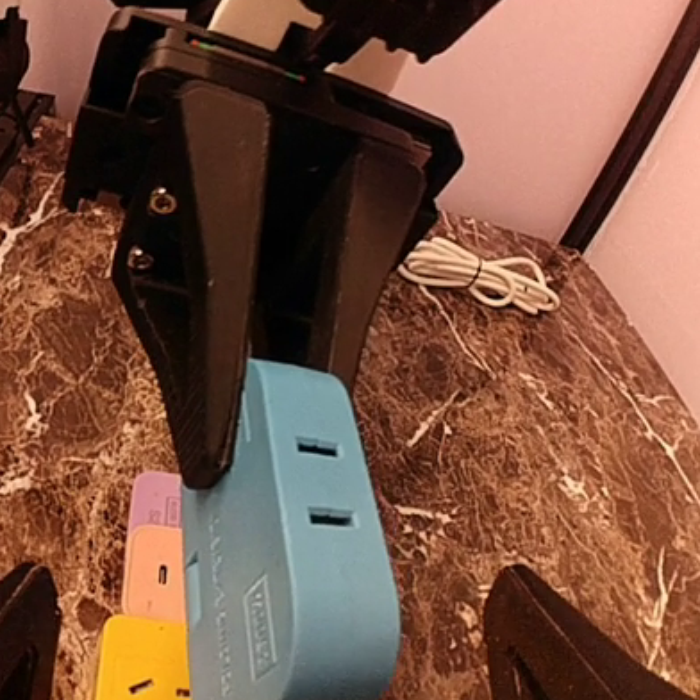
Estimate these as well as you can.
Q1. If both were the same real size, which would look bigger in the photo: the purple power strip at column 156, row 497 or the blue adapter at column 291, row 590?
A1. the blue adapter

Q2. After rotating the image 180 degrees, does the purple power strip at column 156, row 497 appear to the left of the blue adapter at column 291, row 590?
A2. no

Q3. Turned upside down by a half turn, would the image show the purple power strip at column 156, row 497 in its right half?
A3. yes

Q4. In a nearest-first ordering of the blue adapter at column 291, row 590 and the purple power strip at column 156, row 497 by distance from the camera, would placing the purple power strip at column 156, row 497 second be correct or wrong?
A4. correct

